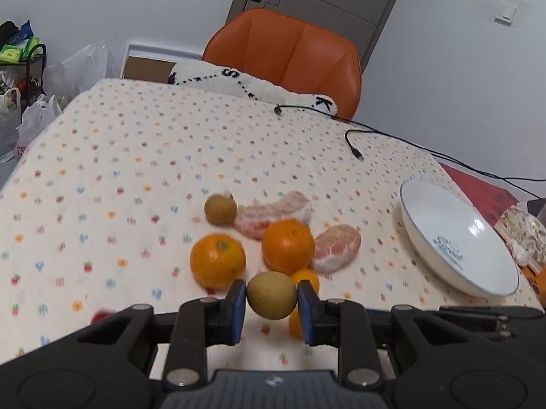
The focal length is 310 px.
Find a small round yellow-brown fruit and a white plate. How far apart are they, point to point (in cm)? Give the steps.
Small round yellow-brown fruit: pixel (270, 291), depth ~ 14.3 cm
White plate: pixel (450, 235), depth ~ 37.4 cm
Difference in the image plane ~ 24.3 cm
Depth difference = 37.4 - 14.3 = 23.1 cm
Distance = sqrt(difference in the image plane**2 + depth difference**2) = sqrt(24.3**2 + 23.1**2) = 33.5 cm
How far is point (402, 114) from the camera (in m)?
1.377
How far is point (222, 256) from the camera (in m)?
0.192
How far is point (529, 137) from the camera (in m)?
0.754
